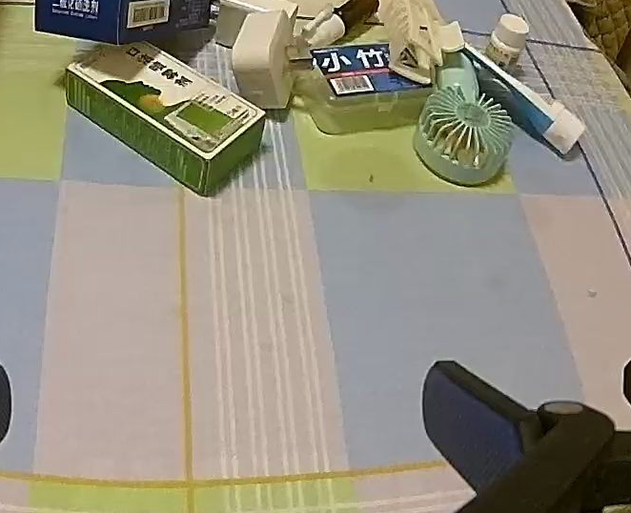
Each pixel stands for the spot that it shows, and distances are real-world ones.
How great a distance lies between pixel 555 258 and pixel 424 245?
0.09 m

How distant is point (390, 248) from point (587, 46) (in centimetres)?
34.0

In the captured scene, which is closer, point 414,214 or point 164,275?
point 164,275

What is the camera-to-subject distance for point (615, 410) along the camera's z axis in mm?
382

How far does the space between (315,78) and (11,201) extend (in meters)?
0.20

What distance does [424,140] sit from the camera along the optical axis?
45.2 centimetres

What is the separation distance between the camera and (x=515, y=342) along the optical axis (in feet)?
1.30

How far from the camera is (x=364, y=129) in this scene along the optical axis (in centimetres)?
46.4

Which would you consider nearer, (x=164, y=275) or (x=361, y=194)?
(x=164, y=275)

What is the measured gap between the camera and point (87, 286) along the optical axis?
1.157 feet

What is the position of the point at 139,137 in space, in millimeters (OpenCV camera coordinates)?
(-102, -69, 401)

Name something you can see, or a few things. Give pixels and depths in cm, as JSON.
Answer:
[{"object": "green carton", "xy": [165, 115], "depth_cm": 39.3}, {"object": "blue label", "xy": [356, 87], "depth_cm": 44.7}, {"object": "white plug", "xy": [260, 44], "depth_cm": 42.0}, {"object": "tube", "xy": [532, 101], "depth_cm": 48.4}, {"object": "mint hand fan", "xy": [465, 134], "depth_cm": 44.1}, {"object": "checked cloth", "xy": [189, 277], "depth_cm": 37.1}]

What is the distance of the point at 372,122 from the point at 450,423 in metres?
0.35

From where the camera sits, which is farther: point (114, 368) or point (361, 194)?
point (361, 194)

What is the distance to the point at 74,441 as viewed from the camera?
30.5cm

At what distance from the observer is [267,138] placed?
0.44 metres

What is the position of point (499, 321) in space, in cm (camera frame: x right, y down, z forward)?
(10.7, 3.9, 40.2)

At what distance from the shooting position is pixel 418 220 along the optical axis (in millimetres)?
433
